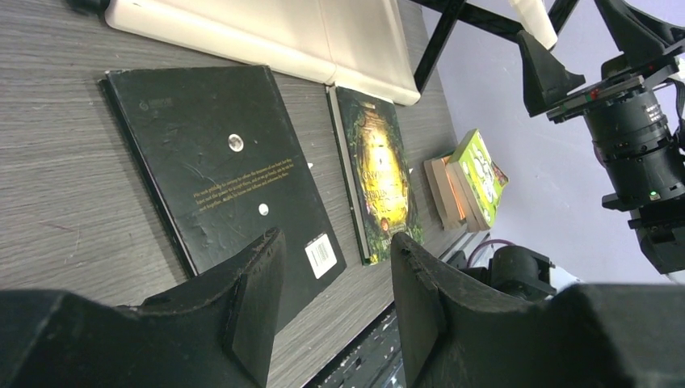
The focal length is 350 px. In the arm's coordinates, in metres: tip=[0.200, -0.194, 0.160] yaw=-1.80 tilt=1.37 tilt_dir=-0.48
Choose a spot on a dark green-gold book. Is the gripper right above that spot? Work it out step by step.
Dark green-gold book: pixel (364, 115)
Where the gripper would land: (169, 274)
Error right in the image ≈ 0.203 m
Error up in the image ≈ 0.229 m
Image right, in the arm's axes = (cos(yaw), sin(yaw)) = (cos(-1.80), sin(-1.80)) = (-0.227, -0.974)
Image up, in the arm's axes = (-sin(yaw), cos(yaw)) = (0.974, -0.227)
Move = error right × image right + error up × image up = 0.203 × (-0.227, -0.974) + 0.229 × (0.974, -0.227) = (0.177, -0.250) m
Goal = tip + move = (0.200, -0.194) + (0.177, -0.250) = (0.377, -0.444) m
Length of the move = √(0.177² + (-0.250)²) = 0.306 m
Lined up (within 0.02 m)? 0.306 ≥ 0.02, so no
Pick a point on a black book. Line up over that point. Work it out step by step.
Black book: pixel (205, 124)
Where the gripper would land: (169, 274)
Error right in the image ≈ -0.003 m
Error up in the image ≈ 0.109 m
Image right, in the arm's axes = (cos(yaw), sin(yaw)) = (cos(-1.80), sin(-1.80)) = (-0.227, -0.974)
Image up, in the arm's axes = (-sin(yaw), cos(yaw)) = (0.974, -0.227)
Move = error right × image right + error up × image up = -0.003 × (-0.227, -0.974) + 0.109 × (0.974, -0.227) = (0.107, -0.022) m
Goal = tip + move = (0.200, -0.194) + (0.107, -0.022) = (0.307, -0.216) m
Length of the move = √(0.107² + (-0.022)²) = 0.109 m
Lined up already (within 0.02 m)? 0.109 ≥ 0.02, so no
